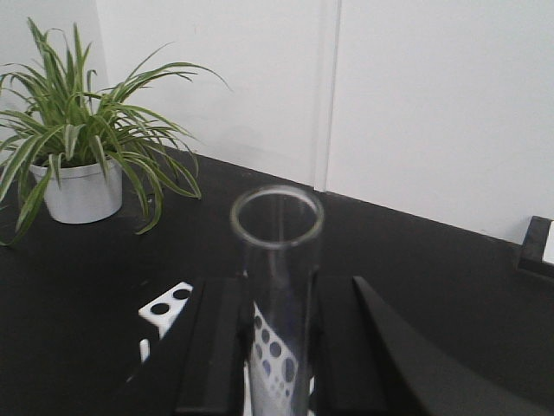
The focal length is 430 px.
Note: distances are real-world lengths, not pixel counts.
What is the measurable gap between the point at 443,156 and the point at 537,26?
10.48 inches

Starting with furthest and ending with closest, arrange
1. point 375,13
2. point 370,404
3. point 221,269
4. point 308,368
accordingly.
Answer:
point 375,13
point 221,269
point 308,368
point 370,404

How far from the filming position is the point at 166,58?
113.7cm

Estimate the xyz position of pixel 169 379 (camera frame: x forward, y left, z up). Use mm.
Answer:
(79, 20, -34)

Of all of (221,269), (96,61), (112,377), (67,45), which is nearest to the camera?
(112,377)

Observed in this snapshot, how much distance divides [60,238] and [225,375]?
827mm

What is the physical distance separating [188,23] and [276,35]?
0.255m

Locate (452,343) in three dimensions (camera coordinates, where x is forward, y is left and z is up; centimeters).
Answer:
(60.4, -24.5, -20.9)

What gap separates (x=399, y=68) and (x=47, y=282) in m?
0.731

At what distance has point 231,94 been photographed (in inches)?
42.08

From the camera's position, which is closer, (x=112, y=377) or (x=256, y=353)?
(x=256, y=353)

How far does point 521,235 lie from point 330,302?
85.7 cm

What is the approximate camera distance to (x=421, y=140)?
2.830 feet

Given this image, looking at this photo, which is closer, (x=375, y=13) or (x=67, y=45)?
(x=375, y=13)

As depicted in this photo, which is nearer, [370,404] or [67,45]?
[370,404]

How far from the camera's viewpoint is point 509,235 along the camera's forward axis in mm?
842

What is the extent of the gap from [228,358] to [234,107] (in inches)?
40.48

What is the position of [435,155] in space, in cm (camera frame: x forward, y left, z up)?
(85.9, -31.7, 7.7)

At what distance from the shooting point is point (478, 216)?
86.0 cm

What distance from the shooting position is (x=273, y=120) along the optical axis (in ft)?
3.383

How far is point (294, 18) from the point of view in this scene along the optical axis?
0.909 metres

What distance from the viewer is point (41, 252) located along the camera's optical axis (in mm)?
767

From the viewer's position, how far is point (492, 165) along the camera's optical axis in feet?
2.656
